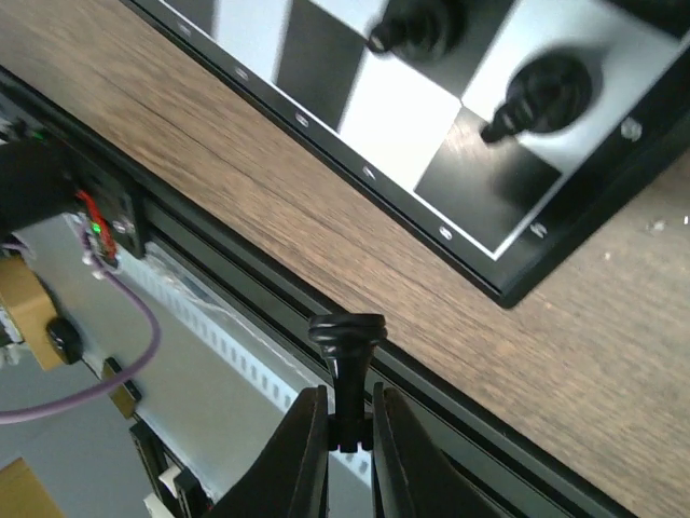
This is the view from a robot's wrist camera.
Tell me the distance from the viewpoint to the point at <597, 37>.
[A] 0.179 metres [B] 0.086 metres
[B]
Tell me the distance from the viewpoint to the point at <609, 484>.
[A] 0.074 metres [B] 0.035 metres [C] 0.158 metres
[C]
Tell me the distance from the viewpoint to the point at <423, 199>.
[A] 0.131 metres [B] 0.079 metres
[A]
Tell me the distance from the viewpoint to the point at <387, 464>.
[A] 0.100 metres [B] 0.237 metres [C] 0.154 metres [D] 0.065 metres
[D]
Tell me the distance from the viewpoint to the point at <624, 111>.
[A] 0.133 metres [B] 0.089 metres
[B]
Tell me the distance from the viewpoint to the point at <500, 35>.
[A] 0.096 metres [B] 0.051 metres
[A]
